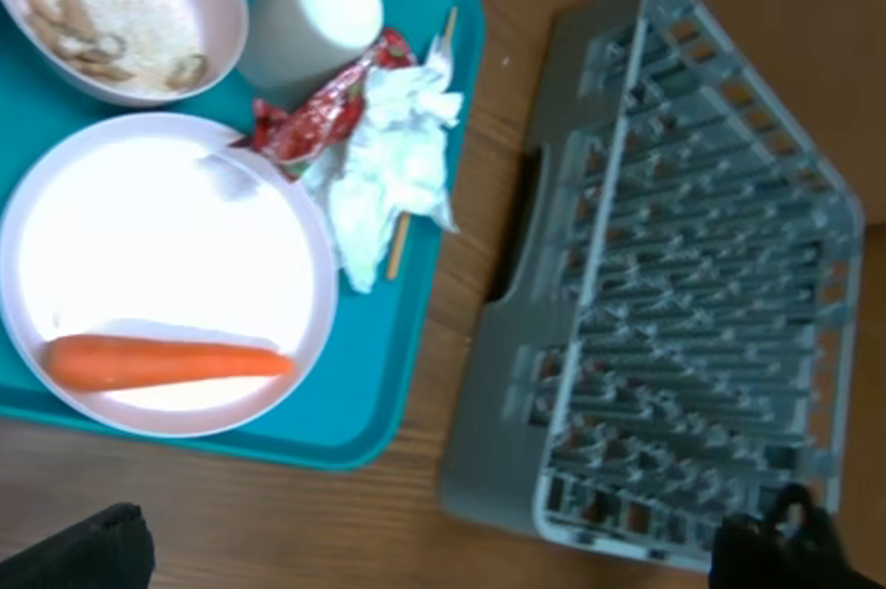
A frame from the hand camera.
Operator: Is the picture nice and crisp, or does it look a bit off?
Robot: It's rather soft and blurry, with the middle of the plate washed out by bright light.
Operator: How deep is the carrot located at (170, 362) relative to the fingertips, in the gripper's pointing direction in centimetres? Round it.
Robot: 21
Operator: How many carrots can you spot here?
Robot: There is one carrot.
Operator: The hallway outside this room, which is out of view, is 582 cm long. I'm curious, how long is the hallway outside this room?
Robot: The hallway is 582 cm long.
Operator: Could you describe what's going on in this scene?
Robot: A teal tray on a wooden surface holds a white plate with an orange carrot, a bowl with bits of food in it, a white cup, a red wrapper and a crumpled white tissue. To the right is a grey rack or crate with rows of prongs. Dark gripper fingers show at the bottom corners.
